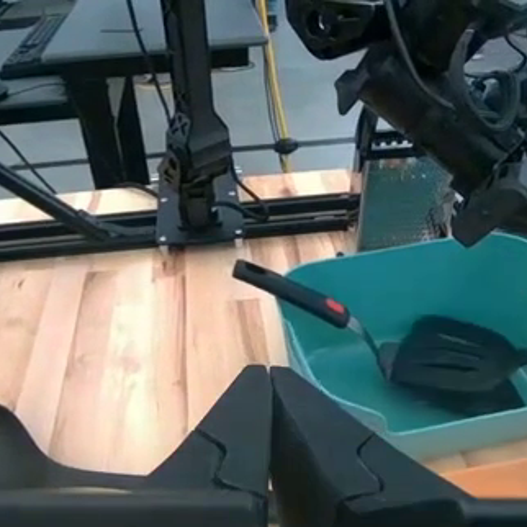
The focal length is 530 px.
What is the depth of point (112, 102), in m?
1.18
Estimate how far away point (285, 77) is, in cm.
383.9
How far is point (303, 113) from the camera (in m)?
3.33
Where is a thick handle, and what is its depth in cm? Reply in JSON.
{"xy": [259, 277], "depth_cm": 48.4}
